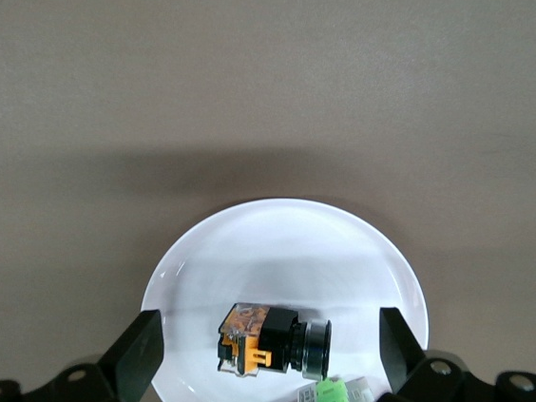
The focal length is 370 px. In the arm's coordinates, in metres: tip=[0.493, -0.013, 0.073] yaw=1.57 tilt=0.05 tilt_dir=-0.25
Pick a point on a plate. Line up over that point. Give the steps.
Plate: at (304, 256)
Spot straight below the gripper: (278, 254)
Error right in the picture ≈ 0.017 m
Error up in the picture ≈ -0.001 m
Picture right, in the arm's axes = (cos(yaw), sin(yaw)) = (cos(1.57), sin(1.57)) = (0.001, 1.000)
Picture up, in the arm's axes = (-sin(yaw), cos(yaw)) = (-1.000, 0.001)
Move = error right × picture right + error up × picture up = 0.017 × (0.001, 1.000) + (-0.001) × (-1.000, 0.001) = (0.001, 0.017) m
Goal = tip + move = (0.493, -0.013) + (0.001, 0.017) = (0.494, 0.004) m
Length of the move = √(0.001² + 0.017²) = 0.017 m
Lined up already (within 0.02 m)? 0.017 < 0.02, so yes
